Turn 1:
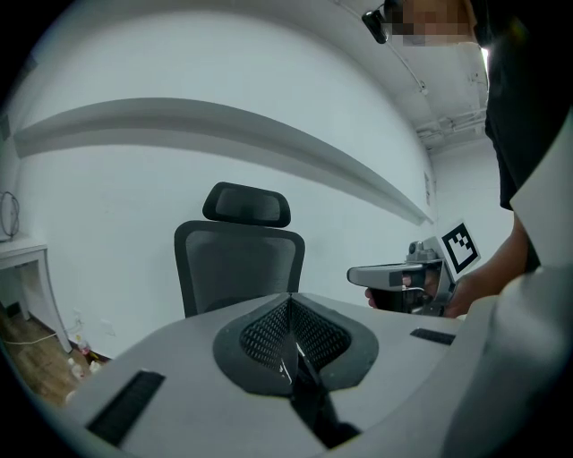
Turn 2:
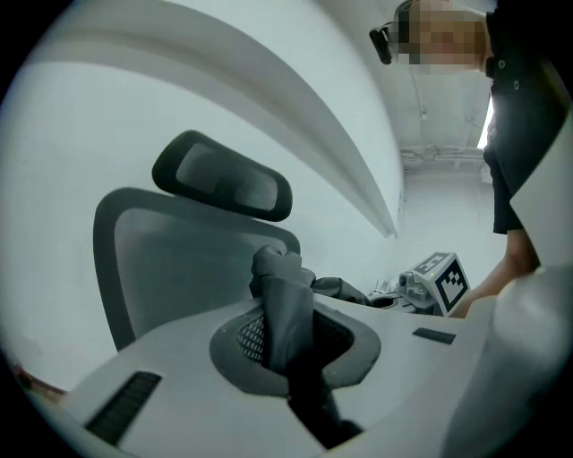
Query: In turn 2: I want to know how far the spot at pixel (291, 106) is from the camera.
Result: The camera is 40.3 centimeters from the spot at pixel (291, 106).
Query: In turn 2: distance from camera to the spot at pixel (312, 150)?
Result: I'd say 56.1 centimeters.
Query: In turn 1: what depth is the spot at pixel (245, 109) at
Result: It's roughly 41.0 centimeters from the lens.
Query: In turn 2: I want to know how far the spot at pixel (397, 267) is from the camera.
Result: It's about 232.3 centimeters away.
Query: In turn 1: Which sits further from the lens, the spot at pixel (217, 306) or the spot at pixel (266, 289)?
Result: The spot at pixel (266, 289) is farther.
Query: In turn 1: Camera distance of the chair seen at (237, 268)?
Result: The depth is 48.2 centimeters.
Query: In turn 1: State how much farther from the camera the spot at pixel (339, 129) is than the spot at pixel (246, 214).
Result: The spot at pixel (339, 129) sits 8.3 centimeters further back.
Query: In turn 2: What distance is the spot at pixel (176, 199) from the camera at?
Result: It's 23.3 centimeters away.
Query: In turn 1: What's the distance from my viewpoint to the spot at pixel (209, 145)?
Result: The spot at pixel (209, 145) sits about 49.5 centimeters away.
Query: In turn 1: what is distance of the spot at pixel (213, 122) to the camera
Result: 46.1 centimeters, roughly.
